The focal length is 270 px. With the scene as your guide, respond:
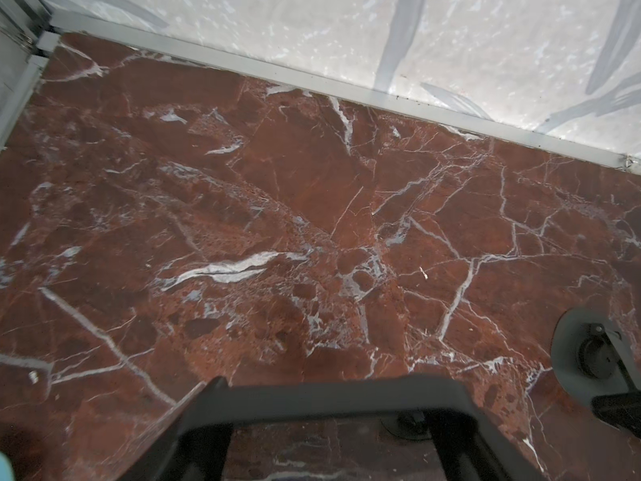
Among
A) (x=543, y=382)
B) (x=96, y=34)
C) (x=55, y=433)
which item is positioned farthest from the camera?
(x=96, y=34)

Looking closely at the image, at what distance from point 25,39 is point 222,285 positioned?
13.16 inches

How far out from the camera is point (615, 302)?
25.6 cm

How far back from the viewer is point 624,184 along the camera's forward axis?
288 mm

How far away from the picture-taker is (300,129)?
279 mm

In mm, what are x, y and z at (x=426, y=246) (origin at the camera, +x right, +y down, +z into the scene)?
(104, 5, 258)

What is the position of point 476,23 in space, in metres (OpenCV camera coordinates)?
(0.139, -0.181, 0.232)

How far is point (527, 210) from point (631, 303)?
0.13 m

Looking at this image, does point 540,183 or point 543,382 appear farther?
point 540,183

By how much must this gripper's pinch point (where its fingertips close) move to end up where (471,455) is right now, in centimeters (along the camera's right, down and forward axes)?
(3.8, 0.6, -2.0)

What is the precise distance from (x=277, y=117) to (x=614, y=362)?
0.38 meters

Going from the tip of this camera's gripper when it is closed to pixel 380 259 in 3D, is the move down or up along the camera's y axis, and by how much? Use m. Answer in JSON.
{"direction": "up", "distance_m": 0.033}

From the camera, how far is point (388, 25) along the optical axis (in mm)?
250

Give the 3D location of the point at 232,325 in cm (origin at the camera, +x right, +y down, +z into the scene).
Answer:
(-7.3, 6.7, 23.3)

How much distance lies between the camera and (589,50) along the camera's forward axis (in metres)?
0.23

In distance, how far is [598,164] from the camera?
0.971ft

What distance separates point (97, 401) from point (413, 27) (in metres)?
0.40

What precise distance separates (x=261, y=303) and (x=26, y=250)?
0.20 metres

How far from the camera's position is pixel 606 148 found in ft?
1.04

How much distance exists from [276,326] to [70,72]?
307mm

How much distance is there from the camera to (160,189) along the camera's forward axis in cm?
25.7

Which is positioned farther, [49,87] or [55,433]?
[49,87]

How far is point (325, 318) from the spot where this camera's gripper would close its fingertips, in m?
0.14

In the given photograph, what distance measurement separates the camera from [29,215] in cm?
24.5

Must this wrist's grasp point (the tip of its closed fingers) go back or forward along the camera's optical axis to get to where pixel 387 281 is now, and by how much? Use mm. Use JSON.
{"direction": "forward", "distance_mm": 153}

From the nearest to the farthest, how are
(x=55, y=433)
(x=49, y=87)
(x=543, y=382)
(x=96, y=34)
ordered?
1. (x=55, y=433)
2. (x=543, y=382)
3. (x=49, y=87)
4. (x=96, y=34)

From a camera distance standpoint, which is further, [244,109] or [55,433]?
[244,109]
